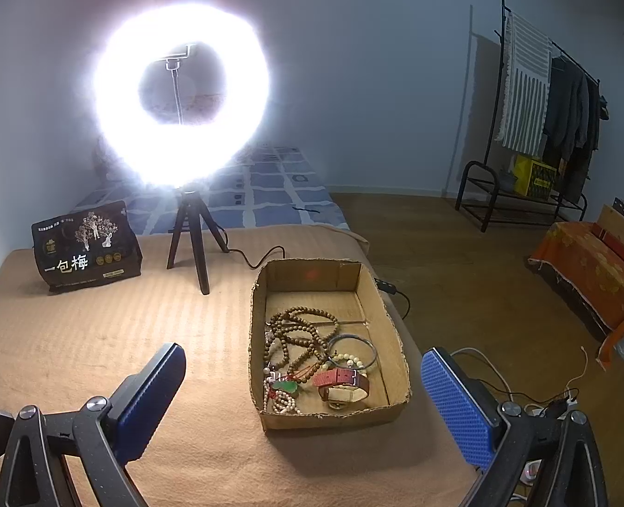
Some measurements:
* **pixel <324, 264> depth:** 18 inches
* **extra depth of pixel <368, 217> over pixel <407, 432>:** 51 inches
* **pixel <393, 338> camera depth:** 13 inches
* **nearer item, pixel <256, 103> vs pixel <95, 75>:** pixel <256, 103>
